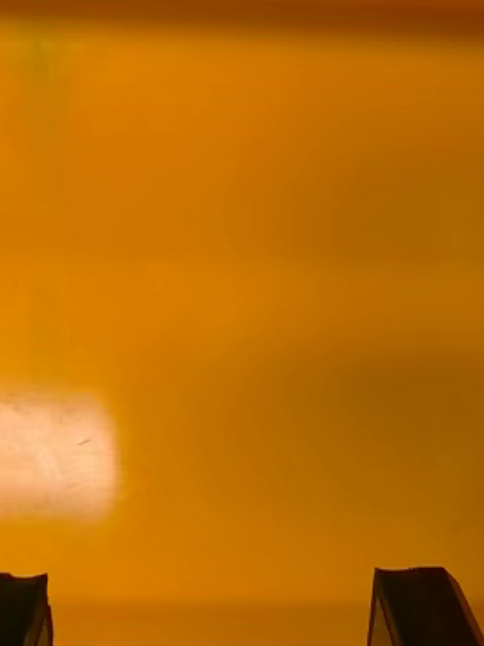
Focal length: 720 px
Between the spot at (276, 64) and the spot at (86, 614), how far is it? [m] Approximately 0.222 metres.
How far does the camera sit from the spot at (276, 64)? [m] About 0.202 metres from the camera.
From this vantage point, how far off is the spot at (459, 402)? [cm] Looks like 25.7 centimetres.
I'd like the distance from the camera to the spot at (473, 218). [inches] It's about 8.9 inches away.
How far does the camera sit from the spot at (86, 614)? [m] Close to 0.292 metres.
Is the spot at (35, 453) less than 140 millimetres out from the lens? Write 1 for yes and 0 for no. 0
